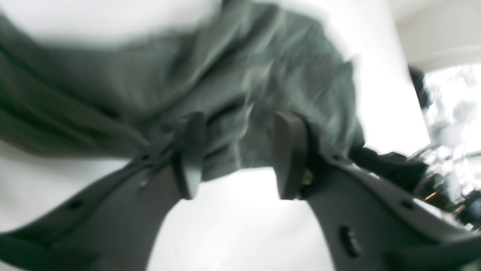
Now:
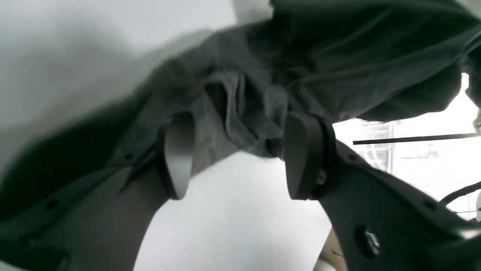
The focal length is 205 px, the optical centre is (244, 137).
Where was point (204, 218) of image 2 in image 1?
[307, 207]
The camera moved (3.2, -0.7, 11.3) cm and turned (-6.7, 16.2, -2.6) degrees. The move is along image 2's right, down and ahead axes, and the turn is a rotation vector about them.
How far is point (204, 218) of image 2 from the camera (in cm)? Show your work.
In image 1: (307, 207)
Lens distortion: small
With the camera's turn undone = (307, 207) rotated by (6.7, -16.2, 2.6) degrees = (244, 180)
Parallax in x = 244 - 204 = 40 px
Pixels from centre = 244 - 244 = 0 px
Depth = (focal length * move right - pixels from centre * move ahead) / parallax = (205 * 3.2 - 0 * 11.3) / 40 = (656 - 0) / 40 = 656 / 40 = 16.4 cm
